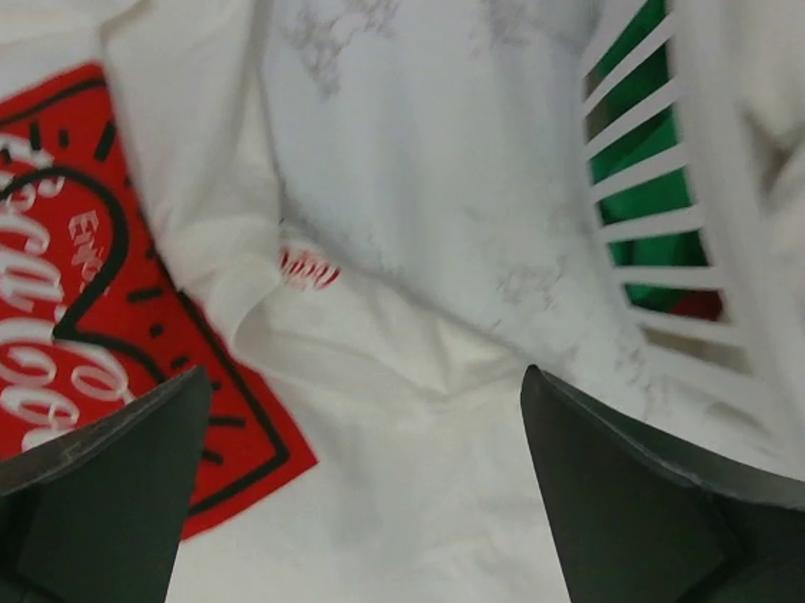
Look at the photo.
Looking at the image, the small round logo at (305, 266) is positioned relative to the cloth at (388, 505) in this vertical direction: up.
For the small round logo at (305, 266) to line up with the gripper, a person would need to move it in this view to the right.
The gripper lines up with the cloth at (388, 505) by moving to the right.
